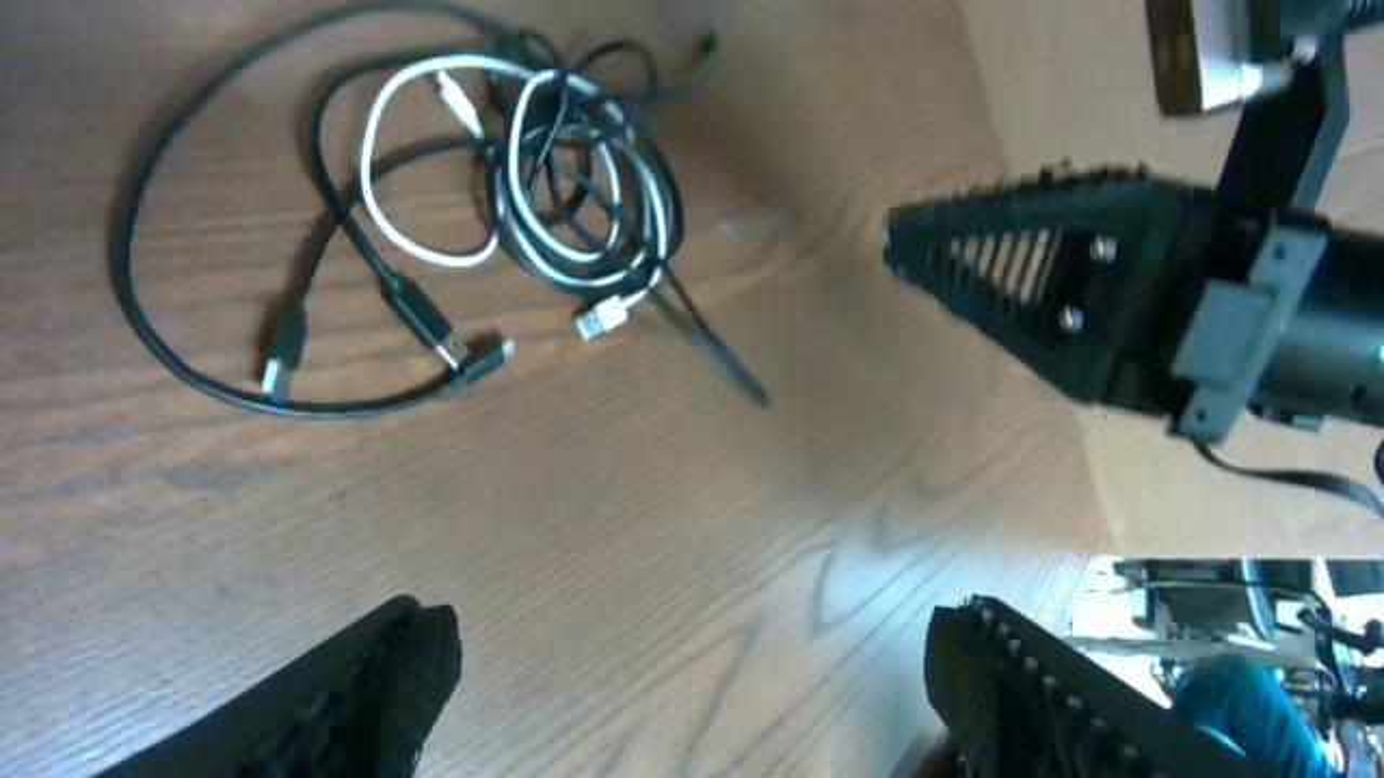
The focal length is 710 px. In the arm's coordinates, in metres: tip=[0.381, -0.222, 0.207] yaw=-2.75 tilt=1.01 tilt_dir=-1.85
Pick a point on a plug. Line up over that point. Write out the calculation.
Plug: at (608, 314)
Spot straight below the gripper: (261, 598)
Gap right in the image: about 0.136 m
Gap up in the image: about 0.141 m
Image right, in the arm's axes = (cos(yaw), sin(yaw)) = (cos(-2.75), sin(-2.75)) = (-0.924, -0.382)
Image up, in the arm's axes = (-sin(yaw), cos(yaw)) = (0.382, -0.924)
Move = gap right * image right + gap up * image up = 0.136 * (-0.924, -0.382) + 0.141 * (0.382, -0.924) = (-0.072, -0.182) m
New position = tip + move = (0.381, -0.222) + (-0.072, -0.182) = (0.309, -0.404) m
Distance to move = sqrt((-0.072)^2 + (-0.182)^2) = 0.196 m
Lined up to begin with (within 0.02 m)? 0.196 >= 0.02, so no
